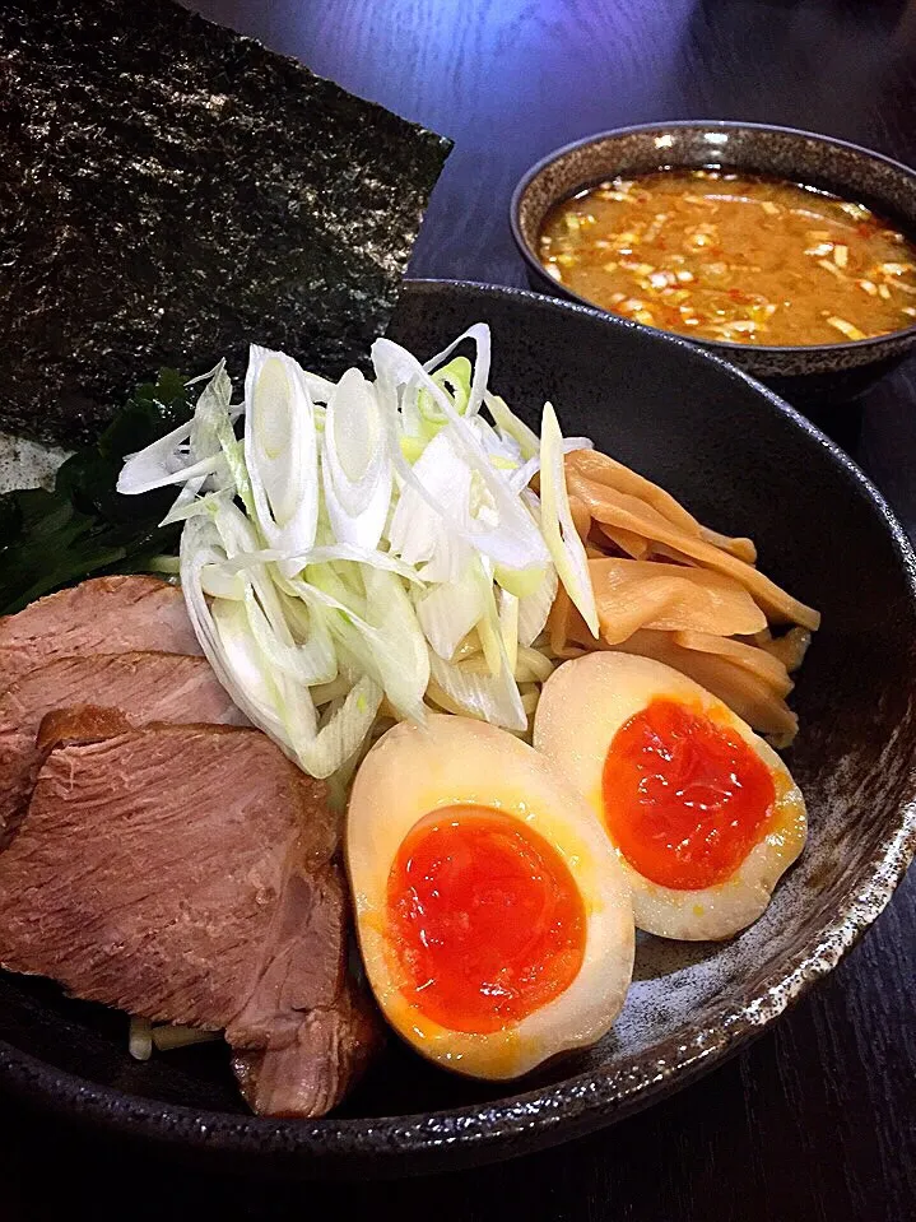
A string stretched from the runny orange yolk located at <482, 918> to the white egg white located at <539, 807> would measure 1.9 cm.
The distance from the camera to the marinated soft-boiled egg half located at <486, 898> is 21.3 cm.
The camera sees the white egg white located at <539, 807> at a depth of 22.2 cm.
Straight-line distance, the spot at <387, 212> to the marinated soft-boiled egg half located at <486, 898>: 11.2 cm.
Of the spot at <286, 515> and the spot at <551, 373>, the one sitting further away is the spot at <551, 373>.
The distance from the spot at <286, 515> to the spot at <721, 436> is 8.2 cm.
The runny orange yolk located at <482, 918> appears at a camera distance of 21.2 cm.
